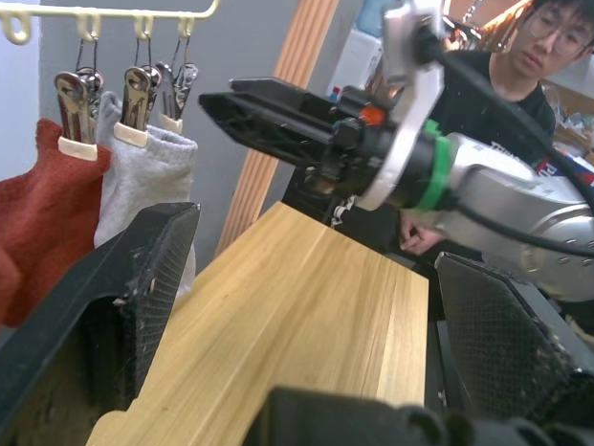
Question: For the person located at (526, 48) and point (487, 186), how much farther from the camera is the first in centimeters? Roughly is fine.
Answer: The person located at (526, 48) sits 63 centimetres further back.

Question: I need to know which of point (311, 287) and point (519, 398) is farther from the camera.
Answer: Point (311, 287) is further.

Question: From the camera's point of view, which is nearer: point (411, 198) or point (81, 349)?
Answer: point (81, 349)

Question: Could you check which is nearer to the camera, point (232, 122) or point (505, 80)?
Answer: Point (232, 122), by the look of it.

